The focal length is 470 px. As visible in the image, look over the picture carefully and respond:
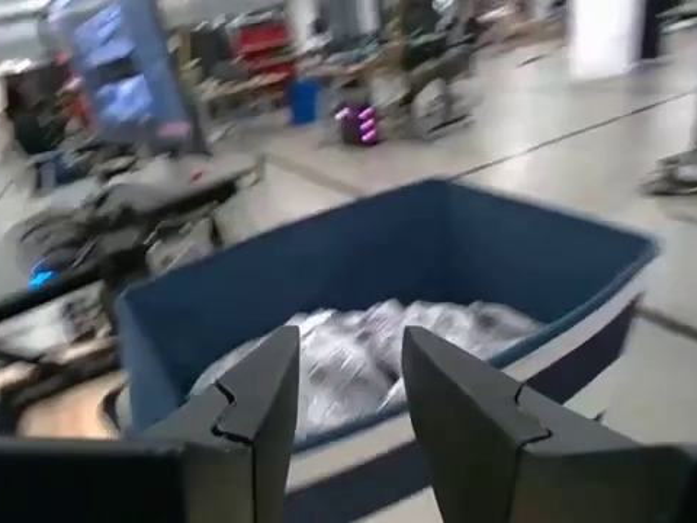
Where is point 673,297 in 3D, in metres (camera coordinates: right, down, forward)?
(1.299, 0.143, 1.999)

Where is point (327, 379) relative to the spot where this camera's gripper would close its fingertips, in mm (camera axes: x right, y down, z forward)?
(-19, 79, 279)

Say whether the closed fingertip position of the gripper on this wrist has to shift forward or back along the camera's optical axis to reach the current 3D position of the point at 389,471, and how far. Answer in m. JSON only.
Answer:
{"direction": "forward", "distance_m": 0.181}

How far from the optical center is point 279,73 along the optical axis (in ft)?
16.281

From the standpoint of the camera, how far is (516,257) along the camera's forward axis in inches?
18.90

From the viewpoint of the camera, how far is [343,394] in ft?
1.254

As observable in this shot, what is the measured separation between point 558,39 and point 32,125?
16.806ft

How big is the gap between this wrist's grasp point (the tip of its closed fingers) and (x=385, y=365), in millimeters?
298

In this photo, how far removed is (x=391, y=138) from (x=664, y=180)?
2.277 meters

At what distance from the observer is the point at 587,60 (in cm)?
449.9

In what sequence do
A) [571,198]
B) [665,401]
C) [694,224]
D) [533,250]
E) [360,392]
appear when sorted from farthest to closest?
[571,198] → [694,224] → [665,401] → [533,250] → [360,392]

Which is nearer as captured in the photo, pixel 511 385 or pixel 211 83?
pixel 511 385

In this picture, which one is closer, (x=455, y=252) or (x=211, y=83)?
(x=455, y=252)

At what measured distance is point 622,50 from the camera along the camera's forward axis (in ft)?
14.203

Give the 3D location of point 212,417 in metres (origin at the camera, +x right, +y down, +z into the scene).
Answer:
(-0.018, 0.021, 0.061)

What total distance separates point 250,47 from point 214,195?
4.163 meters

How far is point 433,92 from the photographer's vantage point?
429.5 cm

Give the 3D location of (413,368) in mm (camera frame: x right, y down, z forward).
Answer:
(13, 22, 97)

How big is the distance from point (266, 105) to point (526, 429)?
5.441 m

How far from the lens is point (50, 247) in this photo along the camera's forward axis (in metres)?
1.133

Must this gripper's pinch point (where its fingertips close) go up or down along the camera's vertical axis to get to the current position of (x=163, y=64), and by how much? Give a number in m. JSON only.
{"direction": "up", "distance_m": 0.428}

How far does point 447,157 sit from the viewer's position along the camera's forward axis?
3866 mm

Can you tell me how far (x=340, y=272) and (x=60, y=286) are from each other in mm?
797

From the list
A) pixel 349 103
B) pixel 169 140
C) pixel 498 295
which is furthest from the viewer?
pixel 349 103

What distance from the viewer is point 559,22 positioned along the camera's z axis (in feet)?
16.539

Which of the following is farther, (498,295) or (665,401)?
(665,401)

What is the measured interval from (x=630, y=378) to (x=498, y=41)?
436.5 centimetres
